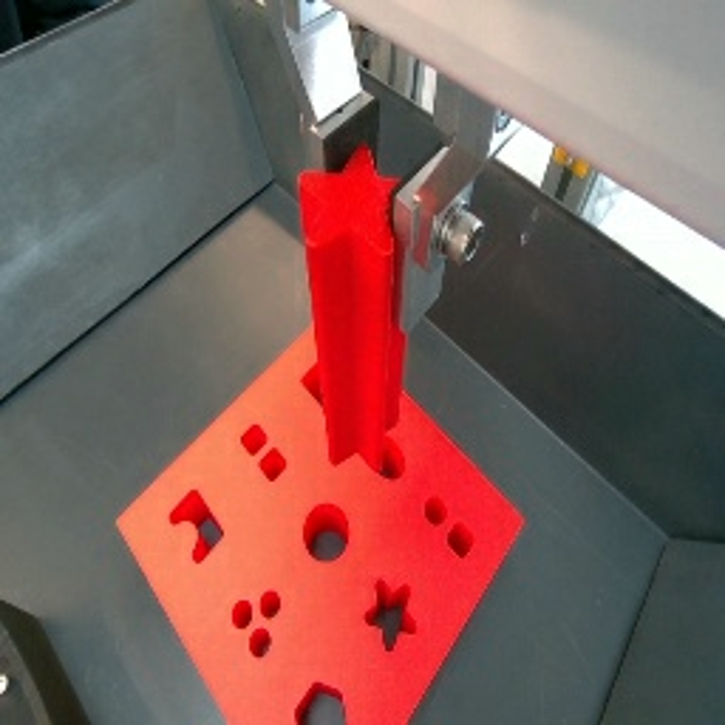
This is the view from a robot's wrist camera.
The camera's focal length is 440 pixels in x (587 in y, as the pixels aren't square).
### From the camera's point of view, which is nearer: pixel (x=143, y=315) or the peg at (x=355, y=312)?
It looks like the peg at (x=355, y=312) is nearer.

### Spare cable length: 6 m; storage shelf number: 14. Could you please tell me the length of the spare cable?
The spare cable is 6 m long.

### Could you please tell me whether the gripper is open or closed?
Closed around an object

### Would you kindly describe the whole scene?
A metal gripper holds a red, star-shaped peg upright above a flat red board with holes of various shapes cut into it. The board lies on a dark grey surface with sloping grey panels around it. Some bright background and metal parts are visible at the upper right.

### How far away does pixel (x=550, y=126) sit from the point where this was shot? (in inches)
Estimated at 2.8 in.

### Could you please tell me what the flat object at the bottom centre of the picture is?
A red board with shaped holes

